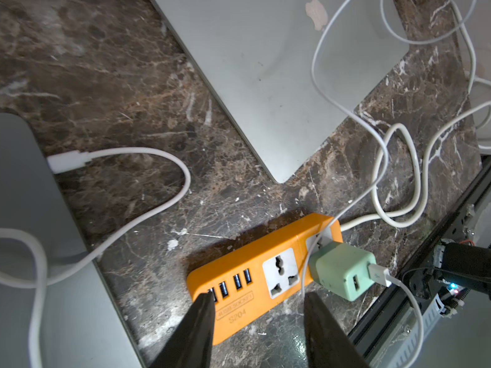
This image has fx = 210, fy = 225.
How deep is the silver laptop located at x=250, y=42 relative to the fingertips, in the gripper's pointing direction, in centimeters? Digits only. 16.9
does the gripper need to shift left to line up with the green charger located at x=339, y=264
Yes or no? no
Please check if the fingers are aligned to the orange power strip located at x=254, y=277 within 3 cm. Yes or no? no
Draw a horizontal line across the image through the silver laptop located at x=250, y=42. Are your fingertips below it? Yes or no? yes
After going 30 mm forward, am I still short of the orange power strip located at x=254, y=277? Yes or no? yes
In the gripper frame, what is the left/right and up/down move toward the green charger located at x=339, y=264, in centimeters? 7.0 to the right, 4.8 down
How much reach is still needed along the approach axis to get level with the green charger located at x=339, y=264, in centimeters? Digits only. 6.8
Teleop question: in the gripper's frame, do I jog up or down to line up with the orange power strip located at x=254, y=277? down
